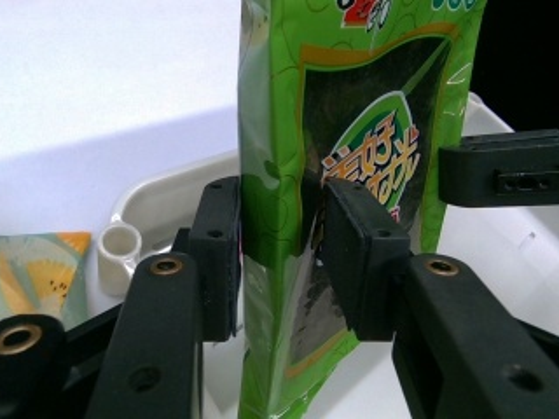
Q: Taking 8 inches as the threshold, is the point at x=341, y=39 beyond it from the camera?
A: No
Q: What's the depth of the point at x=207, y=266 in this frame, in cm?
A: Approximately 7.6 centimeters
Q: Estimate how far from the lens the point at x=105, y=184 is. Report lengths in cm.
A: Approximately 19.7 centimeters
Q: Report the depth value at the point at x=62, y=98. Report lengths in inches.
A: Approximately 8.6 inches
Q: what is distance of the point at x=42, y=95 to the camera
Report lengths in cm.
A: Approximately 21.4 centimeters
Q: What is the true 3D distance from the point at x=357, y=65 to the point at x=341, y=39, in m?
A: Approximately 0.010 meters
